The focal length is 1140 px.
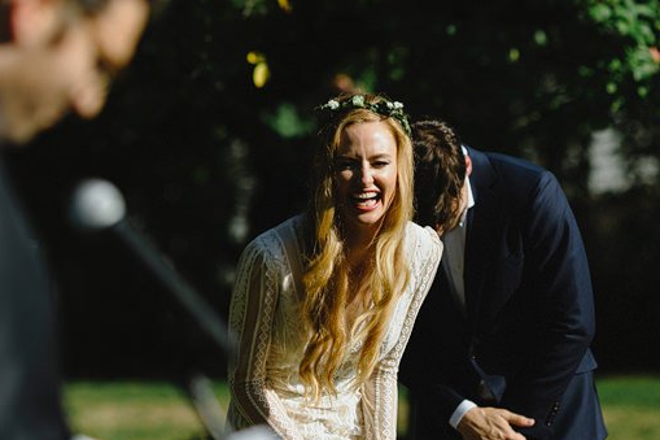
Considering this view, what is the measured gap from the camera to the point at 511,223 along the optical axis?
432 centimetres

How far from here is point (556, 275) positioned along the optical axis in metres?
4.29

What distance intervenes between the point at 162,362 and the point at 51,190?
2.24 m

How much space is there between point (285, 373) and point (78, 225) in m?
2.19

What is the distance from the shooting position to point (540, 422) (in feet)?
14.2

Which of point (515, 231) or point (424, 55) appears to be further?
point (424, 55)

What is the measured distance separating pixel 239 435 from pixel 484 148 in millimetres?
5571

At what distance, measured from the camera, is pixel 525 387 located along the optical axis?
4326mm

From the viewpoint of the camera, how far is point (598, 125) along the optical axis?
19.7 feet

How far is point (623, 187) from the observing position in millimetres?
20759

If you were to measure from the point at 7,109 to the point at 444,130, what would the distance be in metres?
2.78

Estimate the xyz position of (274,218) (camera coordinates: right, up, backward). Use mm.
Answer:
(-369, 9, -7558)

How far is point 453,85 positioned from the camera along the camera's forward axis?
6.75 metres

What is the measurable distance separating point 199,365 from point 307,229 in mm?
2040

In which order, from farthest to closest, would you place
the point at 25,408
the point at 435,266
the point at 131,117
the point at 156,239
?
the point at 156,239, the point at 131,117, the point at 435,266, the point at 25,408

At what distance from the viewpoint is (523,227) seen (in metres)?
4.31

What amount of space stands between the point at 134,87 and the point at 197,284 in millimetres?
13433

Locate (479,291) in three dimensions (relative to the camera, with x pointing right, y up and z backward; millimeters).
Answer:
(566, -271, -4335)

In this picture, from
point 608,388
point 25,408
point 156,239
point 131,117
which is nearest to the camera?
point 25,408

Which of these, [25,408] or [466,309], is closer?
[25,408]

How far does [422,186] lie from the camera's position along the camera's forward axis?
4.26 metres

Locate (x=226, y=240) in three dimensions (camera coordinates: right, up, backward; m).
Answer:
(-1.82, -0.36, -20.06)
